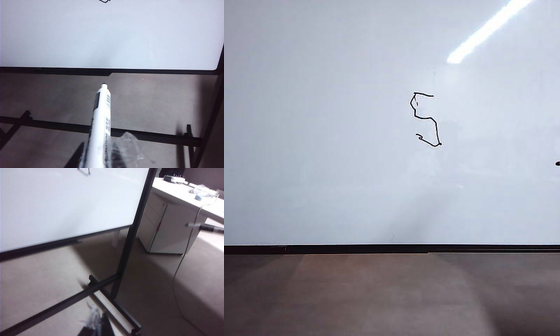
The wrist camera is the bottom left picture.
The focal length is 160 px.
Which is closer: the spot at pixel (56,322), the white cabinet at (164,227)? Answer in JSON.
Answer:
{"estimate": "spot at pixel (56,322)"}
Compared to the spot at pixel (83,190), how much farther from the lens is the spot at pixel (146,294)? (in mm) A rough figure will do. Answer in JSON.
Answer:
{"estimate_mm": 844}
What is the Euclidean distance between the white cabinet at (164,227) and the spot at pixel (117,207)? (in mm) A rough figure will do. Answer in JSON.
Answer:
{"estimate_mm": 1118}
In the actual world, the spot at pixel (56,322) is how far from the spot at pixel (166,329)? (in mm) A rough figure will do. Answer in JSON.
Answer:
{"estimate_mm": 734}
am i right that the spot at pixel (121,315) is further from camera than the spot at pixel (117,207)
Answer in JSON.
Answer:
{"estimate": true}
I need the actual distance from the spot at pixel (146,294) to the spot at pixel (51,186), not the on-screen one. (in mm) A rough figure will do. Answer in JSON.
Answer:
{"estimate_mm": 1138}
